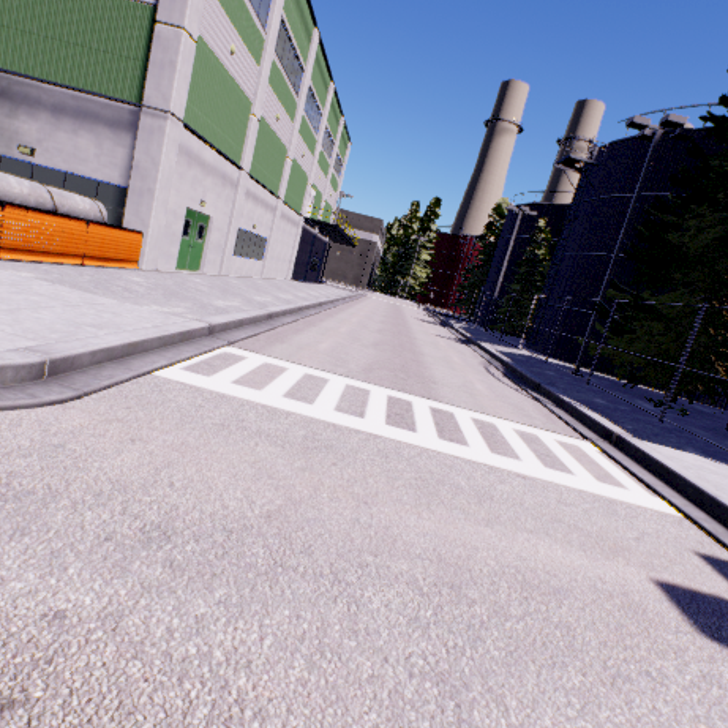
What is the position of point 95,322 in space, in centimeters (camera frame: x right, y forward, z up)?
(-361, 674, 54)

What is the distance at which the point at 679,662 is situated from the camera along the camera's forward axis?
3036 mm

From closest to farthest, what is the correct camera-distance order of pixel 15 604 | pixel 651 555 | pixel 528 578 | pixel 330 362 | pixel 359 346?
pixel 15 604 → pixel 528 578 → pixel 651 555 → pixel 330 362 → pixel 359 346

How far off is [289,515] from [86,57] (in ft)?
61.5

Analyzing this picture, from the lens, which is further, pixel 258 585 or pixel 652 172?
pixel 652 172

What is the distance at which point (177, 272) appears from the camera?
19.7 m

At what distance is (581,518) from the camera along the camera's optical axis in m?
5.01

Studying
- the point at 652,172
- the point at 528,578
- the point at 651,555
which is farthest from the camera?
the point at 652,172

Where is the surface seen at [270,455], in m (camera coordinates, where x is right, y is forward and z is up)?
(-0.84, 4.52, -0.83)

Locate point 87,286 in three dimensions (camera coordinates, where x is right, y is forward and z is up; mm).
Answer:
(-6140, 11147, 1702)

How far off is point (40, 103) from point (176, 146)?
14.7 feet

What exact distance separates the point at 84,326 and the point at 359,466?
412 centimetres

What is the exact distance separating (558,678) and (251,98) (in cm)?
2572

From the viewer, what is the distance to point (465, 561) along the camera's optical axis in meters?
3.56

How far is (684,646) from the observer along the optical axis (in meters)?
3.22

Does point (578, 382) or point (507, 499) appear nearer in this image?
point (507, 499)

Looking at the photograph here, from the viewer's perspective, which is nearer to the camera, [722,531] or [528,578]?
[528,578]

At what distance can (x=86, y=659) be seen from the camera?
1.97m

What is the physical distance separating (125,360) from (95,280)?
7501 millimetres

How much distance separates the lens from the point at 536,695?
2441mm

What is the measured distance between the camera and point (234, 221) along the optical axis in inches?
972

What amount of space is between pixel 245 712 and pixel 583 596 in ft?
8.40

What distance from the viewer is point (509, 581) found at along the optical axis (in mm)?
3440
